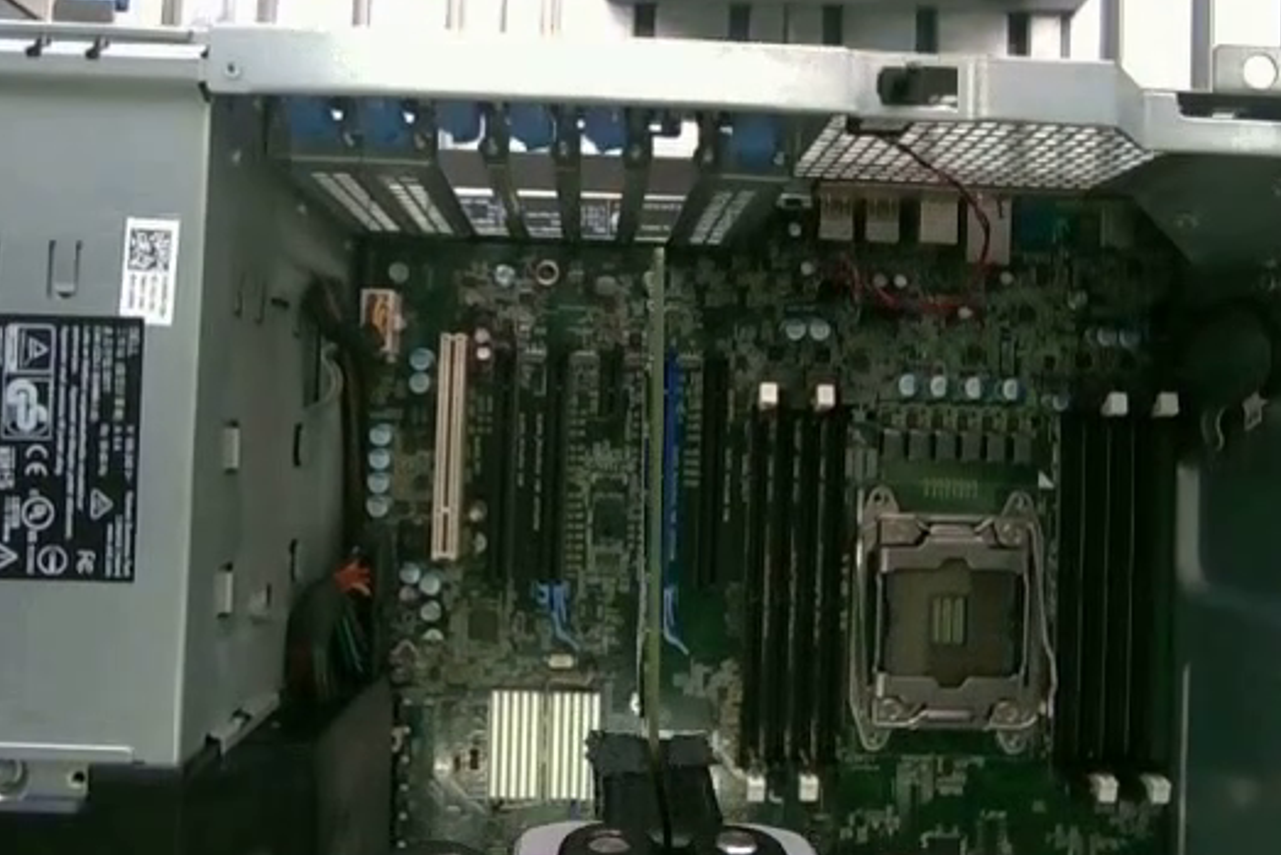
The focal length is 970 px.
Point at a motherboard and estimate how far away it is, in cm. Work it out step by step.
Pixel: (804, 496)
Endpoints: (392, 554), (1166, 565)
Apparent size = √((1166 − 392)² + (565 − 554)²) = 774 px
Physical size ≈ 30.8 cm
Depth = focal length × physical size / apparent size = 970 × 30.8 / 774 = 38.6 cm
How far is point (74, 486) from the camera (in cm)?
23.3
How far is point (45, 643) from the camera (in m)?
0.23
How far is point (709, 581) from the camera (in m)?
0.38
